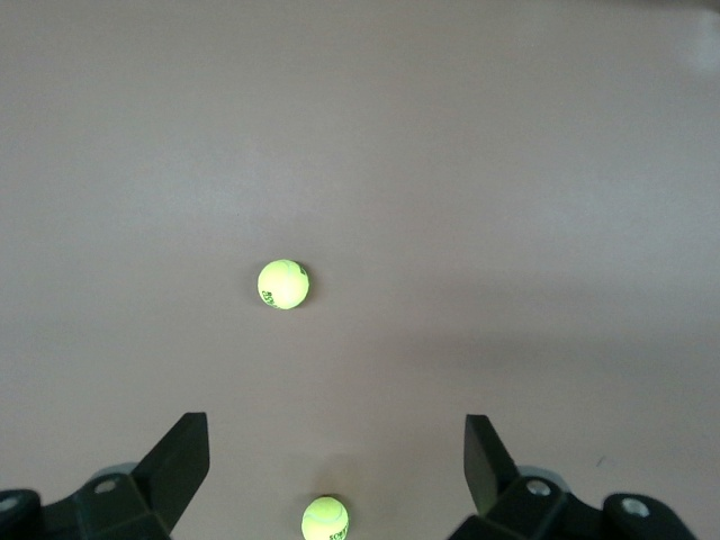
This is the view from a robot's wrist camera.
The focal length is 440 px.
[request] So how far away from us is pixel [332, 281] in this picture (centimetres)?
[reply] about 63.1 cm
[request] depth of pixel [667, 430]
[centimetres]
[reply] about 65.4 cm
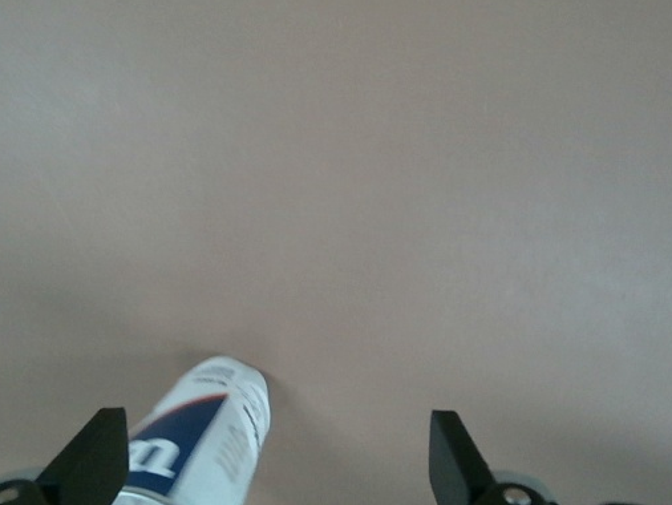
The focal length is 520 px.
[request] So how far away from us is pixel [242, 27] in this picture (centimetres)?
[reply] about 40.7 cm
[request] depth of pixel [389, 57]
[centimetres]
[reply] about 40.7 cm
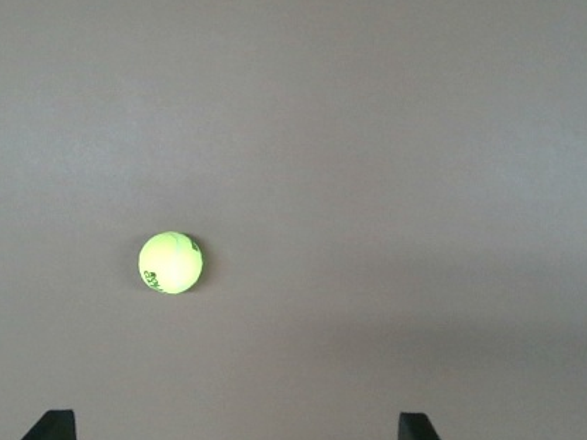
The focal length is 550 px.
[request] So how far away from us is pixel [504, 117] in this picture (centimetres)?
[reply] about 63.6 cm
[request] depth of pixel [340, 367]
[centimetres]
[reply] about 64.2 cm
